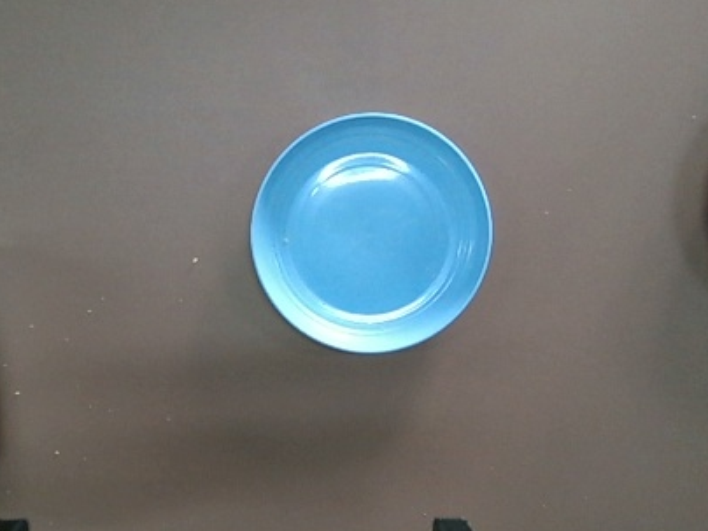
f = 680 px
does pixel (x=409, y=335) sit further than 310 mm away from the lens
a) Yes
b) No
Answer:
a) Yes
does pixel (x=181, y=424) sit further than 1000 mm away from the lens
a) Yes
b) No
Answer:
b) No
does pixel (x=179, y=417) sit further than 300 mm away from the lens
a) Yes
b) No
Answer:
a) Yes
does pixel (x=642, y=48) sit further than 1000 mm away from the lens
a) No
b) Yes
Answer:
a) No
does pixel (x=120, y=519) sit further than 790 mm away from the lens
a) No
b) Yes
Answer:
a) No
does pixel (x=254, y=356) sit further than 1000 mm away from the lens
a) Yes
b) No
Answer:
b) No
